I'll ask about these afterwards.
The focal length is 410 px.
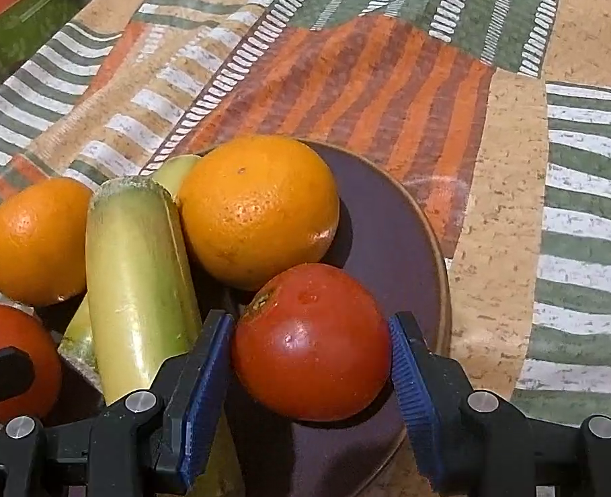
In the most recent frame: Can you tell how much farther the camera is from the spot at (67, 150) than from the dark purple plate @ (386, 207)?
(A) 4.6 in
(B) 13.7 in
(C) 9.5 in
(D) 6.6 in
A

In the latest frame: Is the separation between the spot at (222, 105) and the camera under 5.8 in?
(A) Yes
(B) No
B

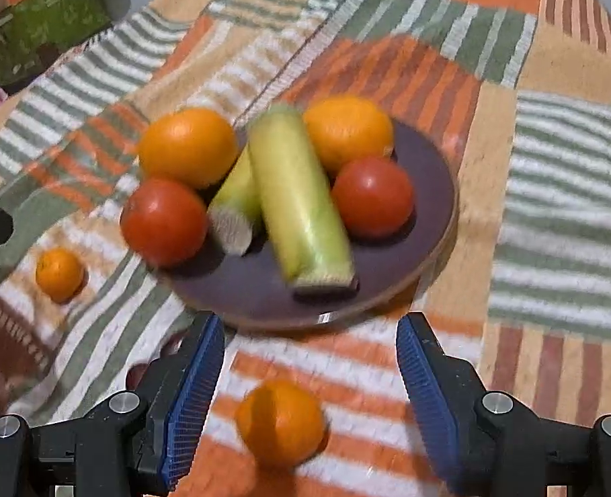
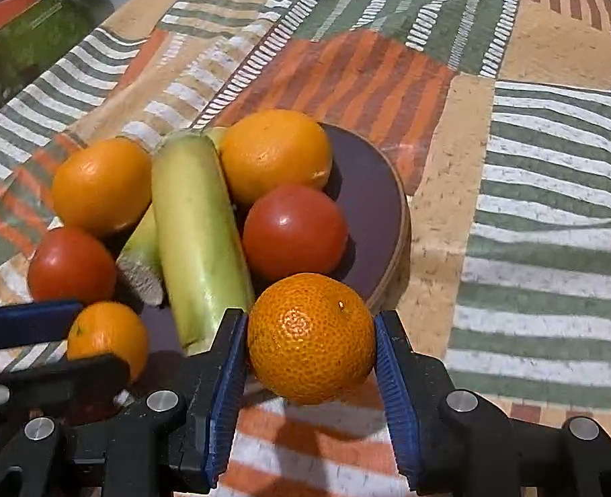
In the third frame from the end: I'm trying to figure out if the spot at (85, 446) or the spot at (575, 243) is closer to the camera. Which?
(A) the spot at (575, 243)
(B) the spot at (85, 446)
B

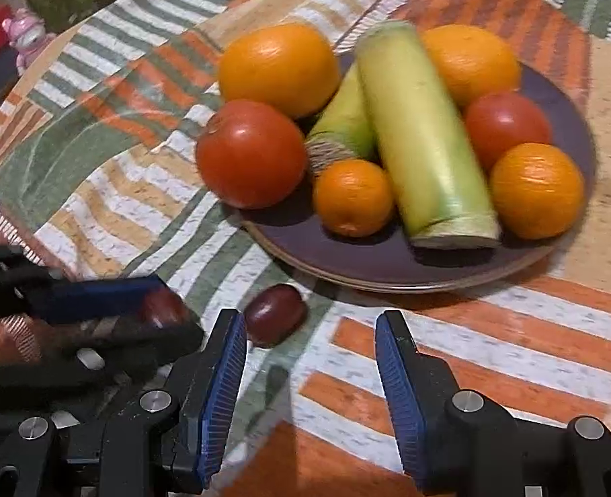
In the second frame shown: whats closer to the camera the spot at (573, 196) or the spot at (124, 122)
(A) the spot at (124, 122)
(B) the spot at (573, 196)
B

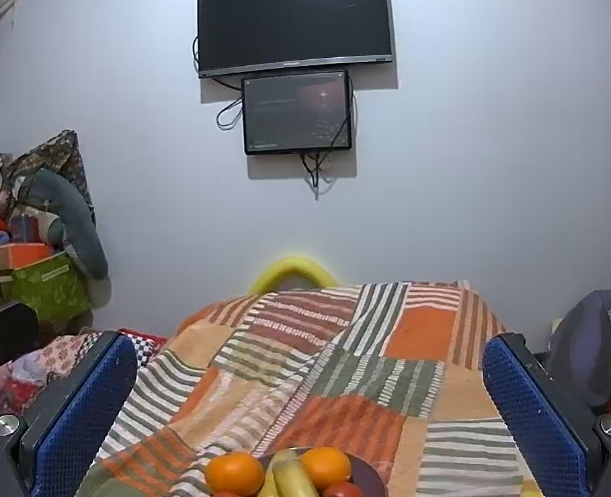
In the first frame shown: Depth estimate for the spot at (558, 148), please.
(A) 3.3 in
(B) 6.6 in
B

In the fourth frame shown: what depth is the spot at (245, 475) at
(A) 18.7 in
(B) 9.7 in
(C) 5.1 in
C

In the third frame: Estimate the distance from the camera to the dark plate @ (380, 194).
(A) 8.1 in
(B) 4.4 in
A

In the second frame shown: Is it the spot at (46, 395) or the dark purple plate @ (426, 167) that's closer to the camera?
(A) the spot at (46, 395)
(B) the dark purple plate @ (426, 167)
A

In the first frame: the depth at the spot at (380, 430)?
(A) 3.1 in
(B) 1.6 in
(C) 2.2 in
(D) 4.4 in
D

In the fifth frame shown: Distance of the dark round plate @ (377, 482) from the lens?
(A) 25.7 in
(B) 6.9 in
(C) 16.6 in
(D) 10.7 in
C

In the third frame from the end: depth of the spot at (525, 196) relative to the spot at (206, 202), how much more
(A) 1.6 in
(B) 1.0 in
B

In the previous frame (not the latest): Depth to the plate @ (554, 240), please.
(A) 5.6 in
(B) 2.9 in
A

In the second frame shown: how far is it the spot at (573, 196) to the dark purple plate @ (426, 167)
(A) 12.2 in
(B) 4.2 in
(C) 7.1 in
B

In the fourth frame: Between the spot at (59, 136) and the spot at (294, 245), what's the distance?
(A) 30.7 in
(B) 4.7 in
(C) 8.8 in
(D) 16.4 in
C

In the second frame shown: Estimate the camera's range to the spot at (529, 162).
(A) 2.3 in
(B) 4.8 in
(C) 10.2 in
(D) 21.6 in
C

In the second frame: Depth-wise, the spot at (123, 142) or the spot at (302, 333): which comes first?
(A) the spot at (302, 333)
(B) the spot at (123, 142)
A

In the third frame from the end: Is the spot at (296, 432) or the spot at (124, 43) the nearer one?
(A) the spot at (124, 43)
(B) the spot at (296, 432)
B

